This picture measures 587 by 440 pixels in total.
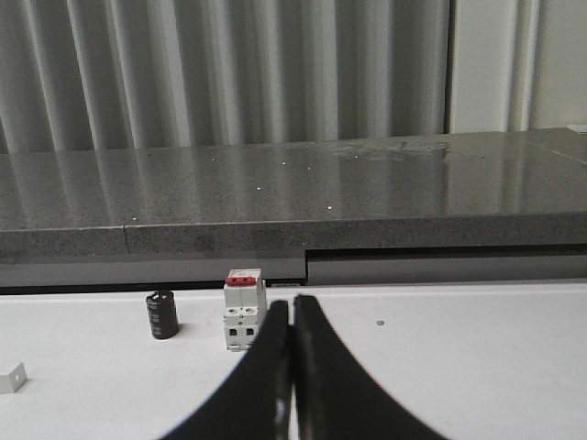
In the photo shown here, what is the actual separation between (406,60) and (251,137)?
414mm

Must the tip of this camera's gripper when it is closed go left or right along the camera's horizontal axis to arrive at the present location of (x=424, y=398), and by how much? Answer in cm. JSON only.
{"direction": "right", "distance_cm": 11.2}

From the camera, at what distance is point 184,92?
1.09 metres

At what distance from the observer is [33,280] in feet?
2.07

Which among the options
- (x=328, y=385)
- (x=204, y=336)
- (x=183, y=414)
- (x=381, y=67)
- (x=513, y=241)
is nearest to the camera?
(x=328, y=385)

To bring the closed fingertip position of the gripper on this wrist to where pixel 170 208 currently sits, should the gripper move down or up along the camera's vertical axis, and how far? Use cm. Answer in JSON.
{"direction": "up", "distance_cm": 3.3}

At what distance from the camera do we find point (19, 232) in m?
0.59

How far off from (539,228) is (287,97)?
685 millimetres

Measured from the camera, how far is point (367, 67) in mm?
1060

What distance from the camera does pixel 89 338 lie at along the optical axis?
51.2 cm

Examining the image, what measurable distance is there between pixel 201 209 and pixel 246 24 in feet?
2.01

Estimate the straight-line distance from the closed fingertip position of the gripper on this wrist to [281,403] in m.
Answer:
0.04

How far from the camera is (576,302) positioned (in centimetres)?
52.3

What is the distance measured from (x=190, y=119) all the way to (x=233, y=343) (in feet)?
2.50

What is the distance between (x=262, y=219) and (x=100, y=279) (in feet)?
0.80

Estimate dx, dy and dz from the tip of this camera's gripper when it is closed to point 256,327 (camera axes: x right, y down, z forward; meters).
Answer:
(-0.038, 0.090, 0.349)

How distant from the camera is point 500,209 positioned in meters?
0.56

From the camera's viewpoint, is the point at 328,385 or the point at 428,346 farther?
the point at 428,346

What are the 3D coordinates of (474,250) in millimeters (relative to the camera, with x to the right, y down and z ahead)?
(236, 53, 583)

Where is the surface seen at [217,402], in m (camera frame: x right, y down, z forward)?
(-0.011, 0.030, 0.070)

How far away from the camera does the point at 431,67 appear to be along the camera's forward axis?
3.431 feet

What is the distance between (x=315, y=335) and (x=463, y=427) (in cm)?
33.2

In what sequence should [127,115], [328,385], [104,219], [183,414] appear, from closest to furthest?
[328,385]
[183,414]
[104,219]
[127,115]

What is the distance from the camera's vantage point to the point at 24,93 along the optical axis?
3.785 feet

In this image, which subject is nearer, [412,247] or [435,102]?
[412,247]

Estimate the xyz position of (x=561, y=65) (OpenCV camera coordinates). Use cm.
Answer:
(62.9, -33.4, 105.7)

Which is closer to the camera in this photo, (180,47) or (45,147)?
(180,47)
